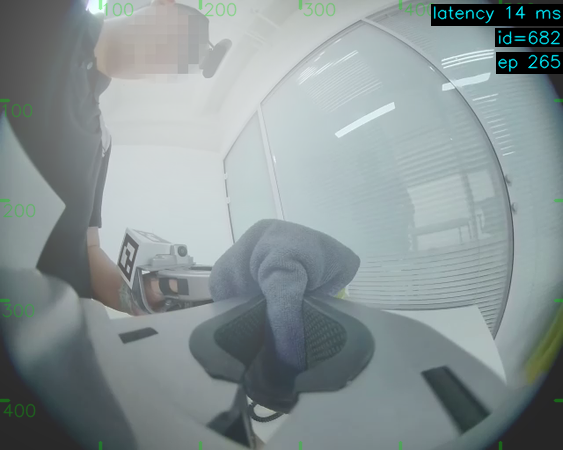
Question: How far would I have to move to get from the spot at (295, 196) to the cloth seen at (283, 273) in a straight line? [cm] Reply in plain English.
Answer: The segment joining the spot at (295, 196) and the cloth seen at (283, 273) has a length of 72 centimetres.

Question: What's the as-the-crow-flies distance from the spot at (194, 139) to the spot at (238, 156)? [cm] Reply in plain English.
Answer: The distance separating the spot at (194, 139) and the spot at (238, 156) is roughly 86 centimetres.

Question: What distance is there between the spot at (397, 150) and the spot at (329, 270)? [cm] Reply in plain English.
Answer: The direct distance between the spot at (397, 150) and the spot at (329, 270) works out to 57 centimetres.

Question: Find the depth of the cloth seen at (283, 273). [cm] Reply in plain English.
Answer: From the viewpoint of this photo, the cloth seen at (283, 273) is 9 centimetres away.

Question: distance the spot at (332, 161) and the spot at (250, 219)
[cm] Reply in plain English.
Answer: A string stretched from the spot at (332, 161) to the spot at (250, 219) would measure 83 centimetres.

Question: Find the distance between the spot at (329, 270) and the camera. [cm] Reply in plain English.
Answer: The image puts the spot at (329, 270) at a depth of 10 centimetres.

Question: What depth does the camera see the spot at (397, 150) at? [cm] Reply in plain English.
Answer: The distance from the camera to the spot at (397, 150) is 37 centimetres.

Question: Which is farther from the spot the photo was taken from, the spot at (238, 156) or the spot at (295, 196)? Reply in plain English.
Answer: Depth comparison of the spot at (238, 156) and the spot at (295, 196): the farther is the spot at (238, 156).

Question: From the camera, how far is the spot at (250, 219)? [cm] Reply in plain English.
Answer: In camera coordinates, the spot at (250, 219) has a depth of 118 centimetres.

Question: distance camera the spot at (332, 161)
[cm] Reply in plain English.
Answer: From the lens, the spot at (332, 161) is about 58 centimetres away.

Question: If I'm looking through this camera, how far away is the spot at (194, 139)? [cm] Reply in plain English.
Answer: From the lens, the spot at (194, 139) is about 145 centimetres away.

